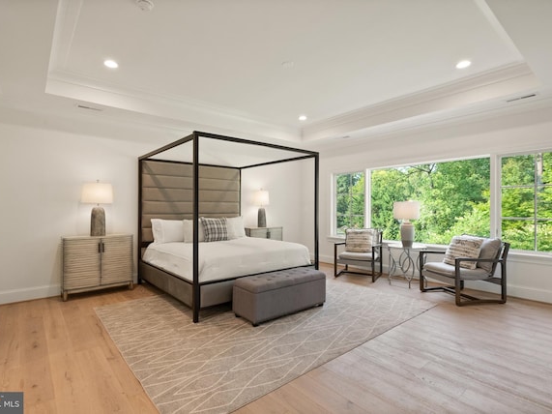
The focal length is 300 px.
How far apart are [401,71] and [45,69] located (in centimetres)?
385

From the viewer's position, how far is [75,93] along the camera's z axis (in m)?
3.61

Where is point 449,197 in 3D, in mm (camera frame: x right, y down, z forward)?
(4511, -241, 7900)

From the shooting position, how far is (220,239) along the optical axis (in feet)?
15.5

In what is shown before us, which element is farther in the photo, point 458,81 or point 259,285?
point 458,81

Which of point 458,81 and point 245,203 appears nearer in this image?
point 458,81

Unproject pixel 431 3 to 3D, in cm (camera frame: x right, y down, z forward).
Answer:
(122, -160, 237)

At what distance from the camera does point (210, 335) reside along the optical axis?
286 cm

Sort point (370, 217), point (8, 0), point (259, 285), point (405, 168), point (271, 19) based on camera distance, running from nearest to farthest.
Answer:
point (8, 0) < point (271, 19) < point (259, 285) < point (370, 217) < point (405, 168)

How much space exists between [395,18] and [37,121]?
4.49m

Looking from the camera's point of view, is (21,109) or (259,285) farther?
(21,109)

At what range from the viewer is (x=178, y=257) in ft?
12.0

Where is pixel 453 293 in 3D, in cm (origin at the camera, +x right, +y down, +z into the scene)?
(257, 125, 438)

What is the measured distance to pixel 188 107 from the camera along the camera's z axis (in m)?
4.58

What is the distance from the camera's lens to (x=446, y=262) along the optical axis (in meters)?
4.41

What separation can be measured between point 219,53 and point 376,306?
3493mm

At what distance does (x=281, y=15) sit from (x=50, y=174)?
3.73 meters

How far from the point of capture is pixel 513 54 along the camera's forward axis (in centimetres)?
322

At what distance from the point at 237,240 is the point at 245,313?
1811mm

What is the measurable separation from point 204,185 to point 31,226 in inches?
101

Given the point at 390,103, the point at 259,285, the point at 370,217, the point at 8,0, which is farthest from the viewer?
the point at 370,217

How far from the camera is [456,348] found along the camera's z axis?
270 cm

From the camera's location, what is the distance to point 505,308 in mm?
3809
